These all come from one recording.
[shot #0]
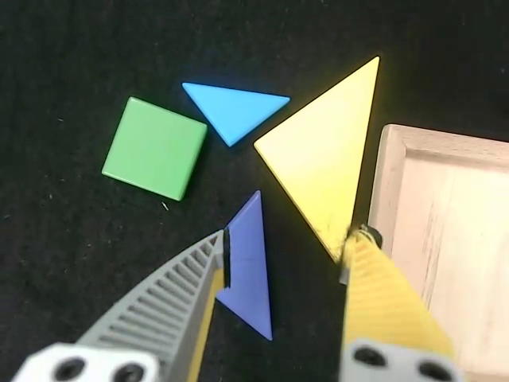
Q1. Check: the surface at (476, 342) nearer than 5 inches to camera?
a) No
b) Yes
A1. a) No

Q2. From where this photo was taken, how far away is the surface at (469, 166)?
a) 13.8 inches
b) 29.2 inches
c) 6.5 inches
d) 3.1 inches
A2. c) 6.5 inches

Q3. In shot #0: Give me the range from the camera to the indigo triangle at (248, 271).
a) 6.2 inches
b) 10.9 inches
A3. a) 6.2 inches

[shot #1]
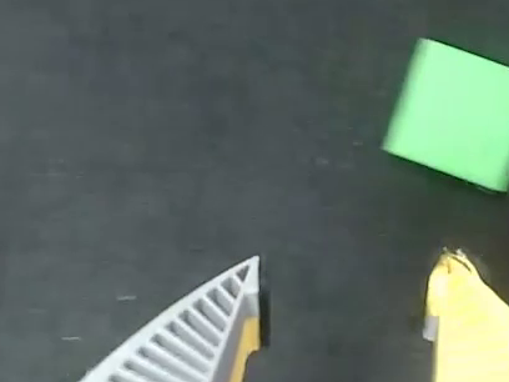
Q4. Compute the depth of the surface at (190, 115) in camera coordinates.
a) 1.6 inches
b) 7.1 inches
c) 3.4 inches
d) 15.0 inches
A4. b) 7.1 inches

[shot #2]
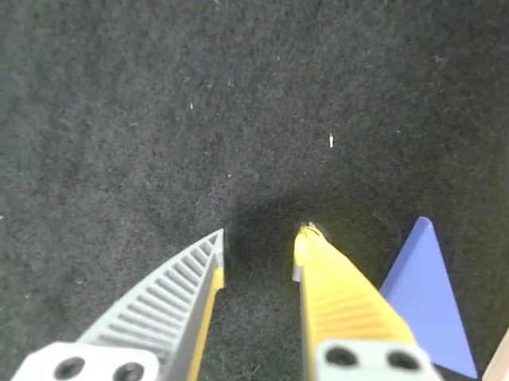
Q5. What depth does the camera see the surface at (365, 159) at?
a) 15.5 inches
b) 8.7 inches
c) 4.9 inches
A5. c) 4.9 inches

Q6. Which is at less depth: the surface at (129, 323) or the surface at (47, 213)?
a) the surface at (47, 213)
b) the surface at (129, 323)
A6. b) the surface at (129, 323)

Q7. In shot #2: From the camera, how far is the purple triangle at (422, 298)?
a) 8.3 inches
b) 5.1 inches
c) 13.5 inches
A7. b) 5.1 inches

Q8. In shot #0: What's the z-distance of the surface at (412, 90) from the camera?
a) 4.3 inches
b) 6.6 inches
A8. b) 6.6 inches

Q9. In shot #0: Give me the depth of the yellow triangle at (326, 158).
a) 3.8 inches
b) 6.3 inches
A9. b) 6.3 inches

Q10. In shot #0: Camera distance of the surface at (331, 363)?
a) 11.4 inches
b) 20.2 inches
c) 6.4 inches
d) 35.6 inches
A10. c) 6.4 inches

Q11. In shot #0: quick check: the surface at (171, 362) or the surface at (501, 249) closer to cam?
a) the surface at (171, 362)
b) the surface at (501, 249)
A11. a) the surface at (171, 362)

